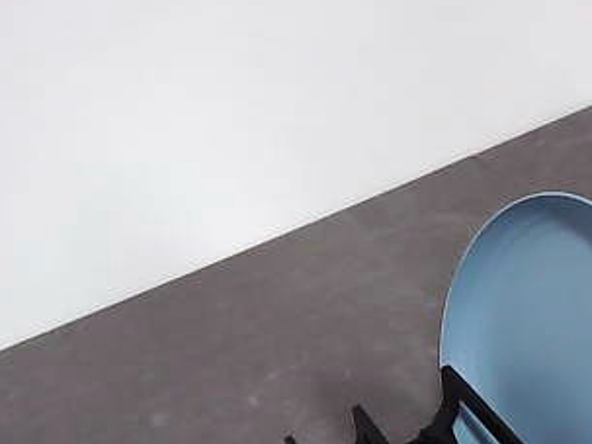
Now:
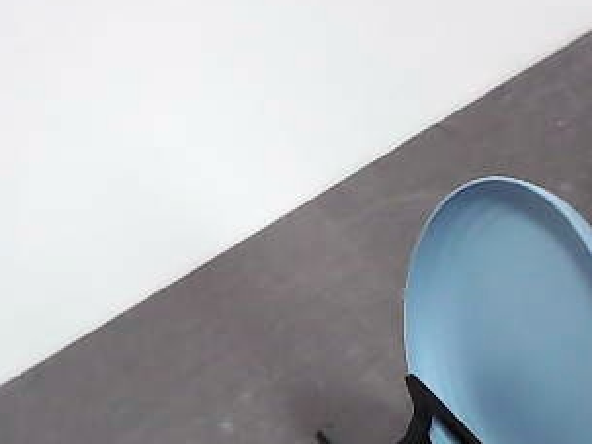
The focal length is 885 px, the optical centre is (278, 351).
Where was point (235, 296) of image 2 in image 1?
[267, 285]
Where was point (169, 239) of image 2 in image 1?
[210, 223]
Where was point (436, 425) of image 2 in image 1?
[462, 416]
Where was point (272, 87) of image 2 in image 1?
[330, 96]
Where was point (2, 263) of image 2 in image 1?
[53, 220]
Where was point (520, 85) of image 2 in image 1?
[554, 132]
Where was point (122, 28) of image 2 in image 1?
[205, 17]
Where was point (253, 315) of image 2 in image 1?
[283, 304]
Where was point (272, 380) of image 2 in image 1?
[299, 364]
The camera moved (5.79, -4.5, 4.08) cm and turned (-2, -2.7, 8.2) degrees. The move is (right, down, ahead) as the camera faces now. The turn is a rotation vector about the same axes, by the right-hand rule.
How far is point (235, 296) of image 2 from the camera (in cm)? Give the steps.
In image 1: (267, 285)
Lens distortion: small
Without the rotation = (267, 285) rotated by (2, 2.7, -8.2) degrees = (297, 253)
Disparity in x = 297 - 235 = 62 px
Pixels from centre = 297 - 278 = 19 px
Depth = (focal length · move right - pixels from centre · move ahead) / disparity = (885 · 5.79 - 19 · 4.08) / 62 = (5124.15 - 77.52) / 62 = 5046.63 / 62 = 81.4 cm
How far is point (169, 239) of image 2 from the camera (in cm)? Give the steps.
In image 1: (210, 223)
Lens distortion: small
Without the rotation = (210, 223) rotated by (2, 2.7, -8.2) degrees = (232, 200)
Disparity in x = 232 - 169 = 63 px
Pixels from centre = 232 - 278 = -46 px
Depth = (focal length · move right - pixels from centre · move ahead) / disparity = (885 · 5.79 - (-46) · 4.08) / 63 = (5124.15 - (-187.68)) / 63 = 5311.83 / 63 = 84.3 cm
